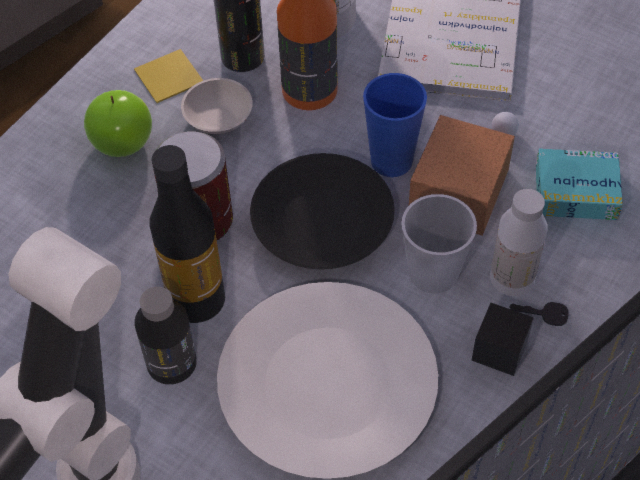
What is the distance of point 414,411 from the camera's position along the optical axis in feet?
3.645

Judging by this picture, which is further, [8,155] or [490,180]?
[8,155]

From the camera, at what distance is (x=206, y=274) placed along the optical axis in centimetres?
112.8

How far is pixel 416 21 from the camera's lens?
4.631 feet

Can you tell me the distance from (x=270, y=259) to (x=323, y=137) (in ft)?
0.582

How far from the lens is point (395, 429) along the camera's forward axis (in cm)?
110.3

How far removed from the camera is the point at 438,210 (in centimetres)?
118.2

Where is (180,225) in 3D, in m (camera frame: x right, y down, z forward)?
(-0.128, -0.013, 1.063)

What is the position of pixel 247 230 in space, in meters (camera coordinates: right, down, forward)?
(-0.079, -0.010, 1.255)

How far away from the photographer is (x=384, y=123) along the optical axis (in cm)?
120.7

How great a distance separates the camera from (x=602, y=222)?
1252mm

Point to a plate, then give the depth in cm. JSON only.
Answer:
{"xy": [322, 211], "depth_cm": 126.3}

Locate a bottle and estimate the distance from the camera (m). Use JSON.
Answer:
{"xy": [165, 337], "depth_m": 1.080}

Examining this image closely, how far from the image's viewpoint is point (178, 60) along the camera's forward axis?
1398 mm

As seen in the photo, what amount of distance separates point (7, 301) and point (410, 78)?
0.484 meters

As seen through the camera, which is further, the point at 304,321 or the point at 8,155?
the point at 8,155

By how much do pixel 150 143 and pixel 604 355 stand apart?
779mm

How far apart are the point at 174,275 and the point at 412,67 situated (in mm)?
425

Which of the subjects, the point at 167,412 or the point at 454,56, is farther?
the point at 454,56
